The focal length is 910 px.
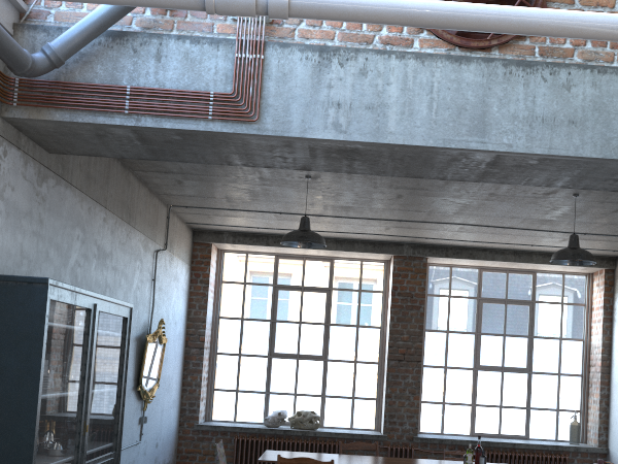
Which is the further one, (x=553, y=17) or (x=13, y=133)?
(x=13, y=133)

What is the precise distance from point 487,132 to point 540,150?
0.39 m

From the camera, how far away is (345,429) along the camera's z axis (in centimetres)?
1499

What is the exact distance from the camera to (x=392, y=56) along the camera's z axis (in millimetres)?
6490

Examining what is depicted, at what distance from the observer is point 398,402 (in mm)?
14326

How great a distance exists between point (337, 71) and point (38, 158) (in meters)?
2.51

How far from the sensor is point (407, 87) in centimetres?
645

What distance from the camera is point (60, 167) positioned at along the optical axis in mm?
7877

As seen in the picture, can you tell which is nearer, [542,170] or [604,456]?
[542,170]

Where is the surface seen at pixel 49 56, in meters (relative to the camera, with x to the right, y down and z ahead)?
(-1.72, -1.16, 6.31)

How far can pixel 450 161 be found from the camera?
6.79 m

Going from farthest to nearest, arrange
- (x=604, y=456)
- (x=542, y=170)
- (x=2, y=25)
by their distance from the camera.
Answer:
(x=604, y=456)
(x=542, y=170)
(x=2, y=25)

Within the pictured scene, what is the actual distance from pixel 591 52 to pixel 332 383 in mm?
9562

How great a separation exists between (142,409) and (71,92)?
19.9 feet

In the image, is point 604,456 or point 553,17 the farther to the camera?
point 604,456

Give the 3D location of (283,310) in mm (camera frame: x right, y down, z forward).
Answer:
(-420, 1327, 15375)

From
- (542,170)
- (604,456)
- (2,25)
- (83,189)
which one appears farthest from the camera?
(604,456)

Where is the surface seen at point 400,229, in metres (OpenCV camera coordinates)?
(1.33, -0.04, 13.23)

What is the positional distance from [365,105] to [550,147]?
1.33 metres

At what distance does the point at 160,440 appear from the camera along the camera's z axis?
12887mm

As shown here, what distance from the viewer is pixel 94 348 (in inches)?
272

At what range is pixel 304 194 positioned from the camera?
11.1 metres

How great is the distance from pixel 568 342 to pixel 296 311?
4638 millimetres
